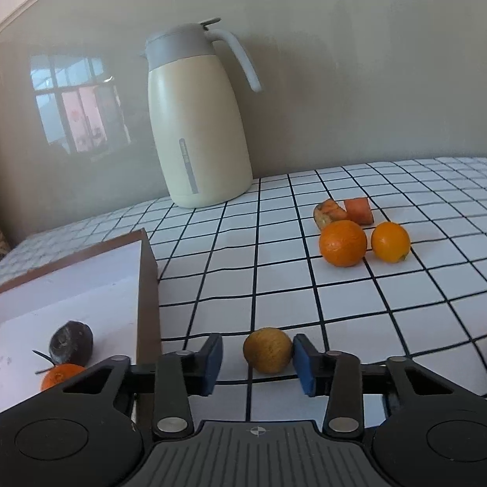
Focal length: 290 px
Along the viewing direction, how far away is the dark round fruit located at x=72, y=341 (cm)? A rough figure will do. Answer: About 18 centimeters from the camera.
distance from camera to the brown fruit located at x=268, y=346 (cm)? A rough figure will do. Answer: The camera is 15 centimeters from the brown fruit located at x=268, y=346.
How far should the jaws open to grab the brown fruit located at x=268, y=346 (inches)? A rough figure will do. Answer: Probably around 1 inch.
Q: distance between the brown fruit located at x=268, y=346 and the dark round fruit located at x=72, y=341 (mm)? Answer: Around 144 millimeters, point to point.
